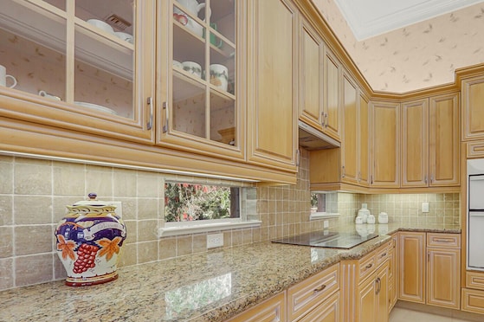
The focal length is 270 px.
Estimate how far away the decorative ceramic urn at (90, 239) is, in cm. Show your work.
Endpoints: (90, 193), (90, 285)
True size ≈ 29.2 cm
Size in pixels = 285 − 193 = 92 px
Distance = focal length × true size ÷ size in pixels = 270 × 29.2 ÷ 92 = 85.7 cm
